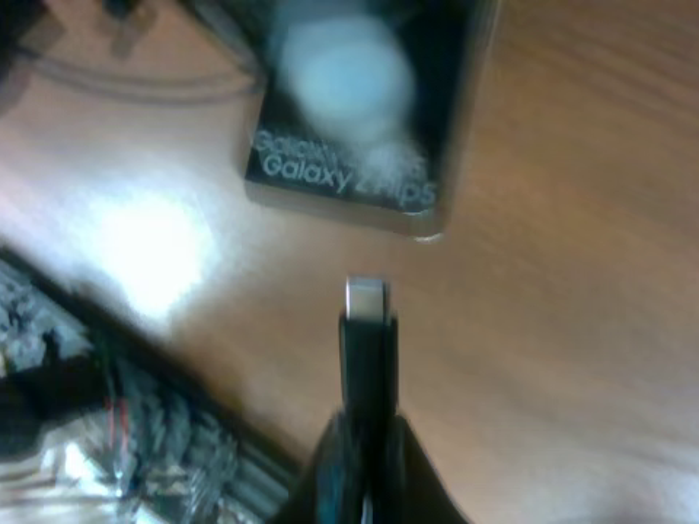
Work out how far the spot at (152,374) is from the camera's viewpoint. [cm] It's roughly 38.6 centimetres from the lens.
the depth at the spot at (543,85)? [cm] I'd say 26.6 centimetres.
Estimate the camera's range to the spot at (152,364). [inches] It's roughly 15.5 inches from the lens.
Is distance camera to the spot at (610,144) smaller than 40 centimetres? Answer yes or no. Yes.
